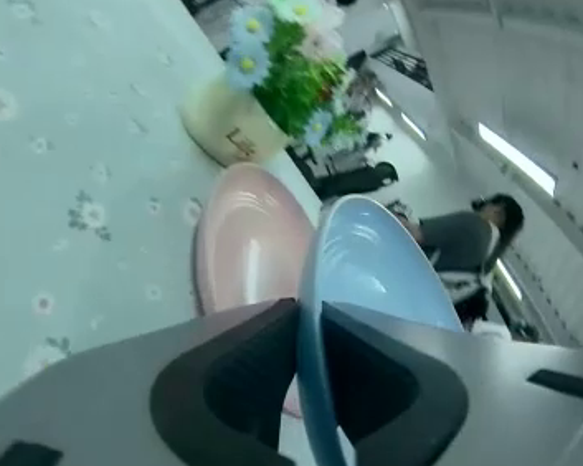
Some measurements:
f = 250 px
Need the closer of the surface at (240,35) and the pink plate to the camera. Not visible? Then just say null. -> The surface at (240,35)
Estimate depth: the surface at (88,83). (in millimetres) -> 131 millimetres
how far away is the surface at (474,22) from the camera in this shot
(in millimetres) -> 1745 millimetres
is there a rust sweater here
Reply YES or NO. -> NO
